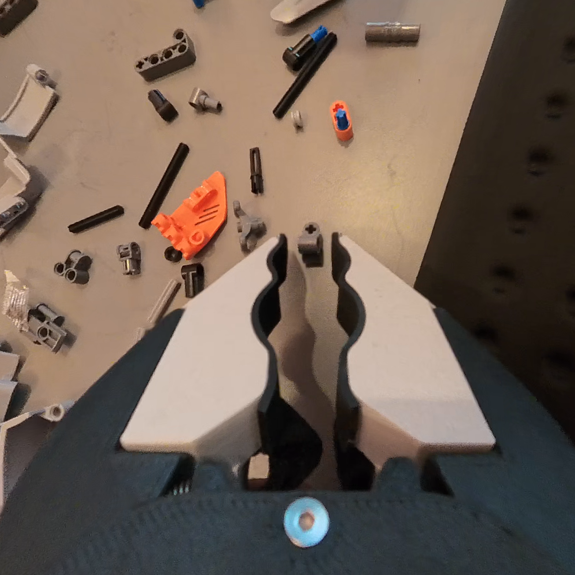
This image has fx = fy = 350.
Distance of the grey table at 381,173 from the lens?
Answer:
15.3 cm
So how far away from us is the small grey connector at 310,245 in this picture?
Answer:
15.0 cm
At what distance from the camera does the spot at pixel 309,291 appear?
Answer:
15.7 cm
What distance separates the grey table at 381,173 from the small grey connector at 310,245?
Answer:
4.6 cm
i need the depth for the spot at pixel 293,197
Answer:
16.4 cm
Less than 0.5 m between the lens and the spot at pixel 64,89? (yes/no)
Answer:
yes
